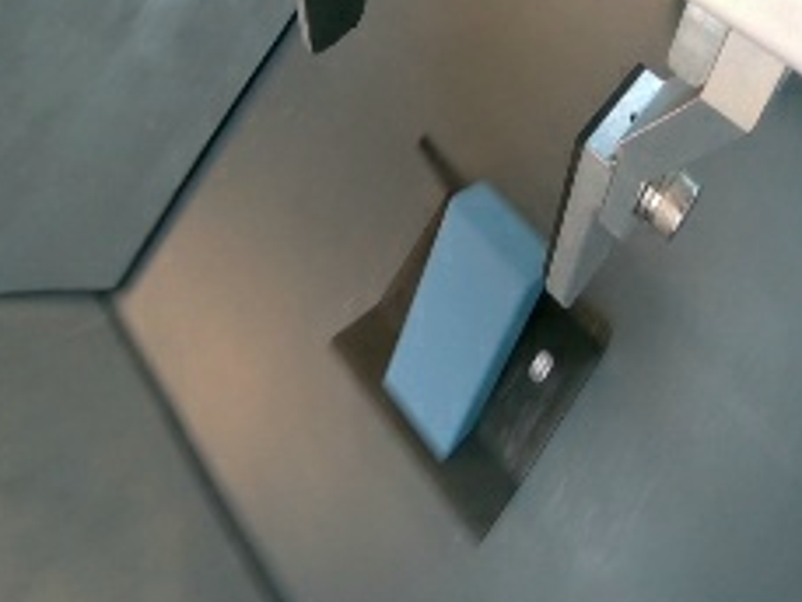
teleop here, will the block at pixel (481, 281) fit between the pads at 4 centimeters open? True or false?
False
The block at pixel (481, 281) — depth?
10.1 inches
